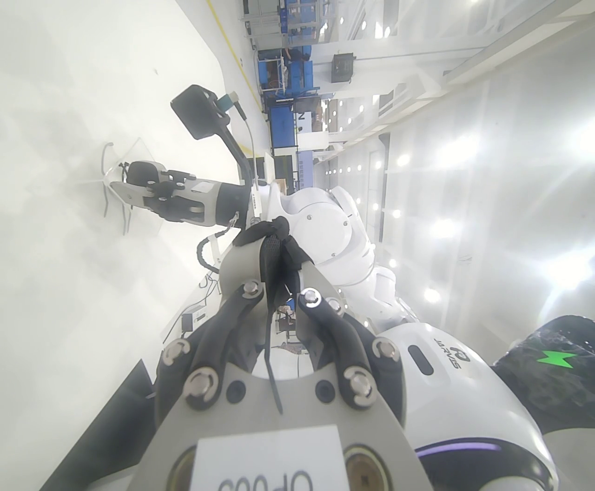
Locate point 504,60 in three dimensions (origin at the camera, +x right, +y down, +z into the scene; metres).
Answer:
(3.495, -2.939, 3.324)

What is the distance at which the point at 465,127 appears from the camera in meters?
3.886

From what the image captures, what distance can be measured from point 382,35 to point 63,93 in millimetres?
6464

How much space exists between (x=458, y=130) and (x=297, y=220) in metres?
5.449

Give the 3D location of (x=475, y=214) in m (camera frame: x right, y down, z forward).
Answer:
(3.504, -0.544, 3.836)

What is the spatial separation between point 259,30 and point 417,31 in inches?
124.73

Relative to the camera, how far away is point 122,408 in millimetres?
571

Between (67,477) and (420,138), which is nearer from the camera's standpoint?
(67,477)

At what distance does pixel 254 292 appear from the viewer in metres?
0.089

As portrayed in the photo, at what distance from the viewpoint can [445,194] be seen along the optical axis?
4322mm

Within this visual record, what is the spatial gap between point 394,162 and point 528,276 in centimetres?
358.9

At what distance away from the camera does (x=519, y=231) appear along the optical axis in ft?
10.756

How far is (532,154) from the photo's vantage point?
3.065 m

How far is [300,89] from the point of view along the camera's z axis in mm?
5079

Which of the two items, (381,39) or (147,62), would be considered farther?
(381,39)

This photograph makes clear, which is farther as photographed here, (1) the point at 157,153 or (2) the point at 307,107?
(2) the point at 307,107

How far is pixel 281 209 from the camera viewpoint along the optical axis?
25.1cm

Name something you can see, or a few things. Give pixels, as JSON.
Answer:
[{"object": "black zip tie", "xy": [273, 381]}, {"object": "clear plastic plate", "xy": [139, 148]}]
